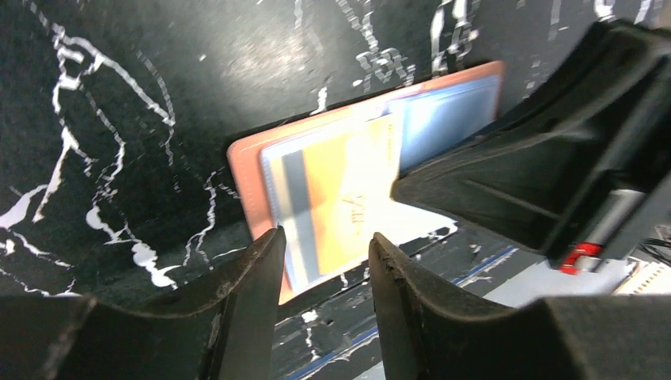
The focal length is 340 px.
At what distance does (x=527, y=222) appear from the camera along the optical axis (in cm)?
17.5

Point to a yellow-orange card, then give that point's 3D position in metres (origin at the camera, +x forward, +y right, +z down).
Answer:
[342,199], at (0.183, 0.007, 0.003)

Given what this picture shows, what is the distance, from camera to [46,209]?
0.391 feet

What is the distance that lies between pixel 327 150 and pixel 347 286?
11.0 centimetres

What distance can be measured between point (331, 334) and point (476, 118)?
18.3 centimetres

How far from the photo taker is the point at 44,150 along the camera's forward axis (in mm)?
110

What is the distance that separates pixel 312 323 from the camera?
23.9 cm

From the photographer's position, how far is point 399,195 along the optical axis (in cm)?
19.0

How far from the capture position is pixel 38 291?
132 millimetres

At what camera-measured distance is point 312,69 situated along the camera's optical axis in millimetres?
142

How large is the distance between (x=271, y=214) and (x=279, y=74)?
6.6cm

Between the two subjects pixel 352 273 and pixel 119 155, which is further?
pixel 352 273

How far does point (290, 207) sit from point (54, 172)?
9.3cm

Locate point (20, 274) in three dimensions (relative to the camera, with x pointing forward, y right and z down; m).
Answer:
(0.126, -0.115, 0.030)

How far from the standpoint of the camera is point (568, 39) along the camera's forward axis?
0.713 feet

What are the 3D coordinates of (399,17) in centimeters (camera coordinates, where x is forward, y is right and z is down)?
(15.0, 3.1, -7.8)

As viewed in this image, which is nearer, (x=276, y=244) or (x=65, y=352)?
(x=65, y=352)

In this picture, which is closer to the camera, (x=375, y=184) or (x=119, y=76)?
(x=119, y=76)
